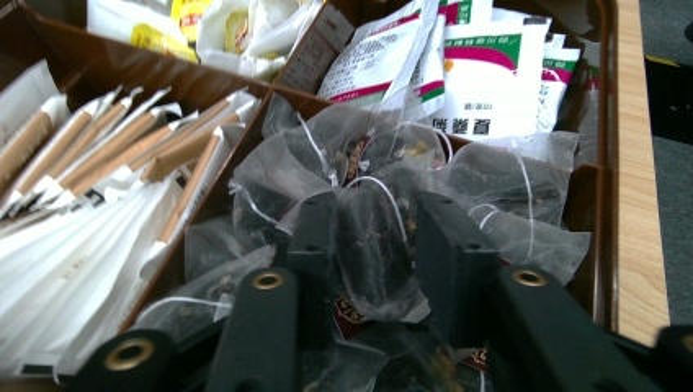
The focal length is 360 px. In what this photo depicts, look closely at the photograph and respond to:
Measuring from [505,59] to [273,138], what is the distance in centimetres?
11.4

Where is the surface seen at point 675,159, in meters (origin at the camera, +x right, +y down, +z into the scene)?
(0.900, -0.100, 0.963)

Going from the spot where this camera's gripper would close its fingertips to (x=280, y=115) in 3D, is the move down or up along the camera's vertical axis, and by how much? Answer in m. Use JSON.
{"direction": "up", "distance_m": 0.039}

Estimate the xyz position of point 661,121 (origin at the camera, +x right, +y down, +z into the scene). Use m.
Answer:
(0.909, -0.214, 1.018)

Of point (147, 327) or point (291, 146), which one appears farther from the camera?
point (291, 146)

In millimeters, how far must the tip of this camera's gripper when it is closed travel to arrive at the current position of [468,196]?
35

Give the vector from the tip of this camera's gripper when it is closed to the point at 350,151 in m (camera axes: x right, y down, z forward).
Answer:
(-0.007, -0.023, 0.015)

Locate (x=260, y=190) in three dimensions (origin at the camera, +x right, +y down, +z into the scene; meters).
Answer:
(-0.029, -0.002, 0.120)

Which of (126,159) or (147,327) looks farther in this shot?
(126,159)

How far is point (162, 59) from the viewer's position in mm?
153

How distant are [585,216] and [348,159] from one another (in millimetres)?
83

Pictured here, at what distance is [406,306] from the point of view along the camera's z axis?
10.4 cm

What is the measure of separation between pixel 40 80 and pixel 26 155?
1.37 inches

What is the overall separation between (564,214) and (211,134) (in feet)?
0.45

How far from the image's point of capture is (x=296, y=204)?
0.12 metres

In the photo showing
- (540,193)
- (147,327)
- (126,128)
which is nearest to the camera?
(147,327)

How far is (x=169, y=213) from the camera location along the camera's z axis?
0.12 m

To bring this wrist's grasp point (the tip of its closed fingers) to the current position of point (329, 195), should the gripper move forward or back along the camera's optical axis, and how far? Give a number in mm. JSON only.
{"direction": "back", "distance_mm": 17}

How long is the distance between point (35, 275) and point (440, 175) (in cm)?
13.7

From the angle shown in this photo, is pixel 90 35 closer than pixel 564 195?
No

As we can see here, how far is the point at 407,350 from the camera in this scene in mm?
109

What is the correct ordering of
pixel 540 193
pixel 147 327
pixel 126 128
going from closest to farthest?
pixel 147 327, pixel 540 193, pixel 126 128

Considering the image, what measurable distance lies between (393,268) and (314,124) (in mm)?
63

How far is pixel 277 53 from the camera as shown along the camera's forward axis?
0.545ft

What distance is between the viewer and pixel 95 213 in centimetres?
11.8

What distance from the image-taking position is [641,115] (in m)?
0.21

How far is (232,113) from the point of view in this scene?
0.14 m
